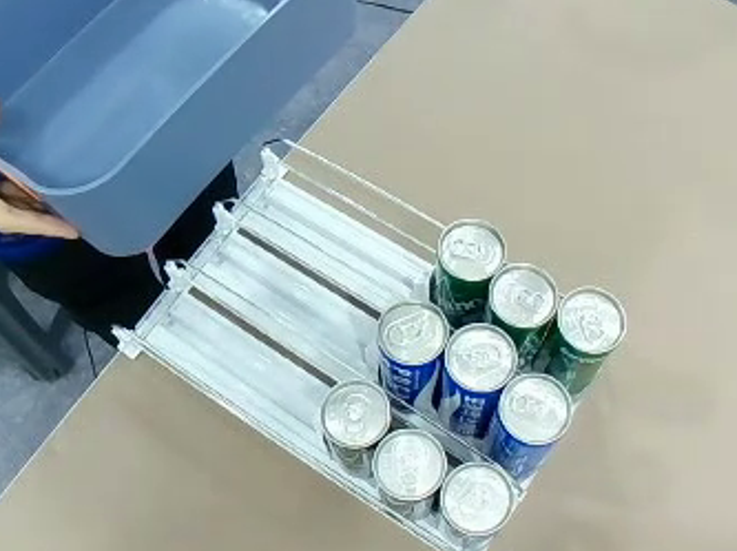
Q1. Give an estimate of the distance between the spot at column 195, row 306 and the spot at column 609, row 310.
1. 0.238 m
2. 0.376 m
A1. 2

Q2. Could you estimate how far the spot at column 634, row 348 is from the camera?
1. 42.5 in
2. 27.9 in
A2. 2

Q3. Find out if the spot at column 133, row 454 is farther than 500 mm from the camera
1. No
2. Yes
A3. 2

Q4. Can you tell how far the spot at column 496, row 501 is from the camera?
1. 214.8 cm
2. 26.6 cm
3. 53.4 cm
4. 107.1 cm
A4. 3

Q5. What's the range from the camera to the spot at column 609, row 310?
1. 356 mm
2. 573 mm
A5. 2

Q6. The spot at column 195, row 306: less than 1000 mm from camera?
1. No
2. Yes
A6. 2

